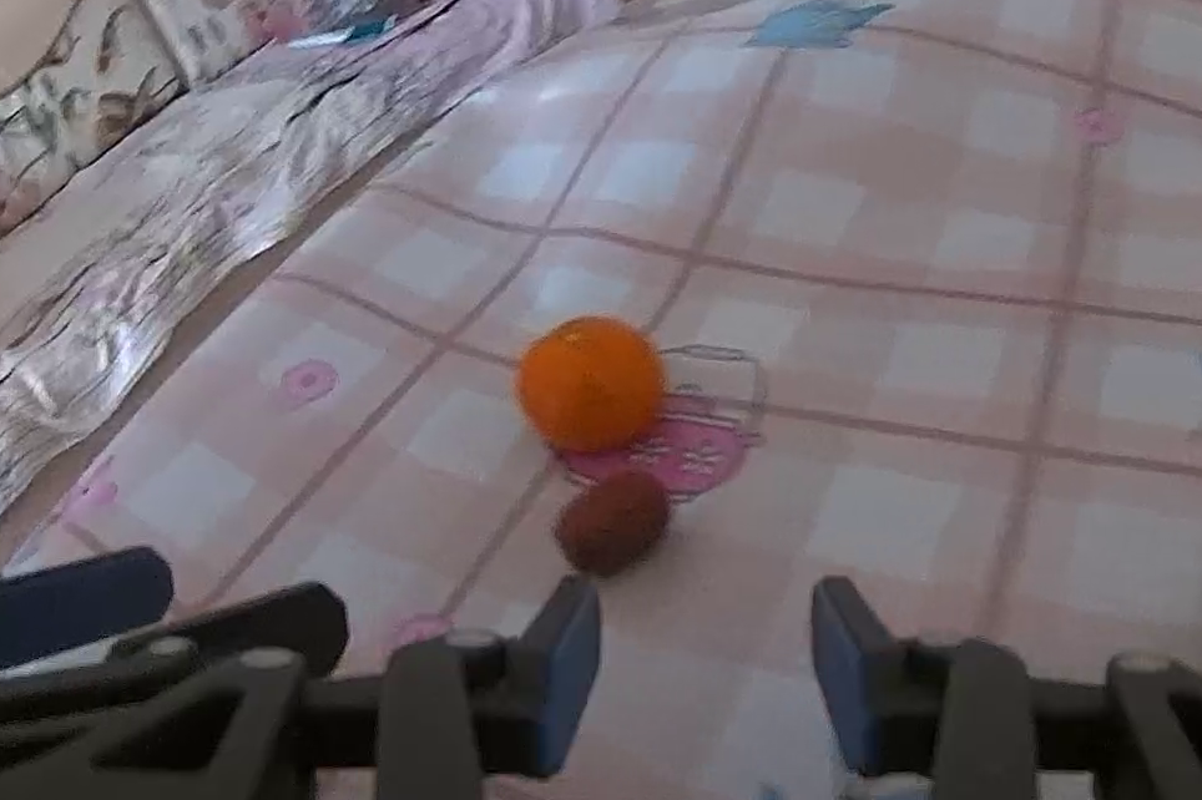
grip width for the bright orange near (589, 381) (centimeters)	3.9
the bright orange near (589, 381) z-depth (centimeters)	24.7
